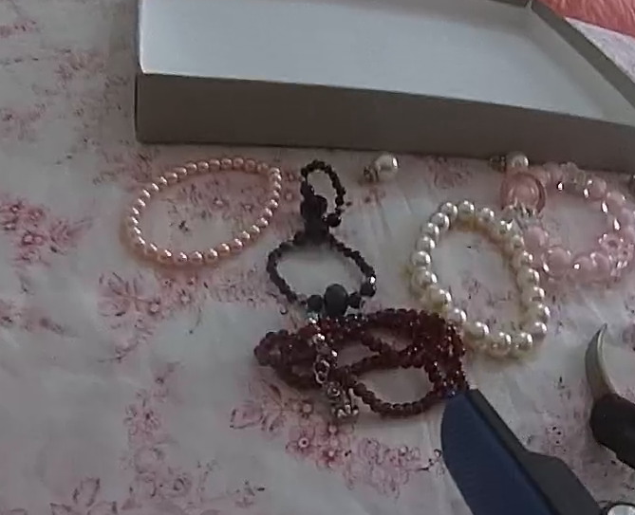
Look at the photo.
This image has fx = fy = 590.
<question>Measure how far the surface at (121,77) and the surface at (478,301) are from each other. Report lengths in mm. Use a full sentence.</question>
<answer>The 3D distance between the surface at (121,77) and the surface at (478,301) comes to 204 millimeters.</answer>
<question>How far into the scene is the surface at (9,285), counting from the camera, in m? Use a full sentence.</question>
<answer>Relative to the camera, the surface at (9,285) sits at a depth of 0.175 meters.</answer>
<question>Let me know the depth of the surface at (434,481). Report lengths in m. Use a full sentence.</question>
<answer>The range from the camera to the surface at (434,481) is 0.164 meters.</answer>
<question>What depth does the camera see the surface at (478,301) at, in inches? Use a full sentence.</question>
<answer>From the viewpoint of this photo, the surface at (478,301) is 8.7 inches away.</answer>
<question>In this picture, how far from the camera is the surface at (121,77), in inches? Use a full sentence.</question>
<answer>The surface at (121,77) lies at roughly 11.0 inches from the camera.</answer>
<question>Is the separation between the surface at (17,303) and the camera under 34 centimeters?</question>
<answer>Yes.</answer>
